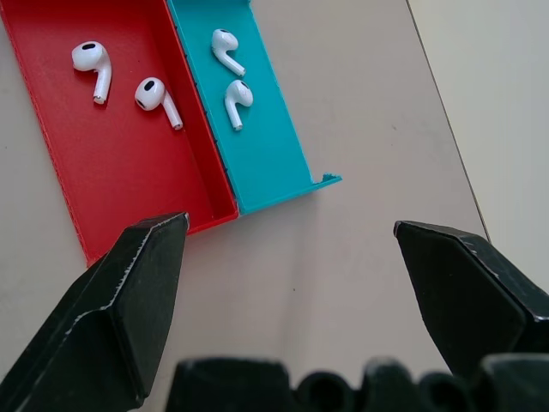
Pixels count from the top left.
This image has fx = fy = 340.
Q: How far away from the viewer does the spot at pixel (493, 202) sit? Round it.
A: ~13 in.
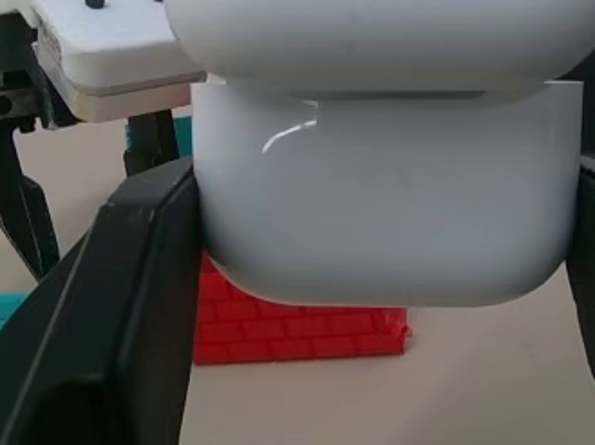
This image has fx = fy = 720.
Q: How far away from the viewer does the spot at pixel (393, 85) sit? Round it.
A: ~3 in.
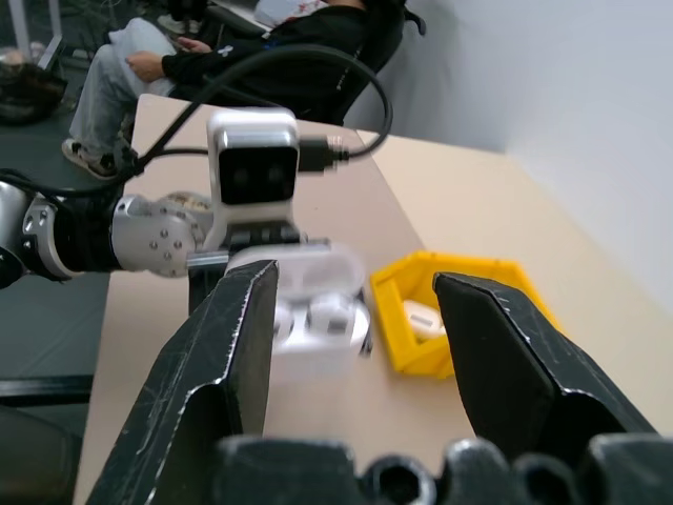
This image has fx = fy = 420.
Q: How far away from the viewer does the spot at pixel (313, 449) sit? Round it.
A: ~2 in.
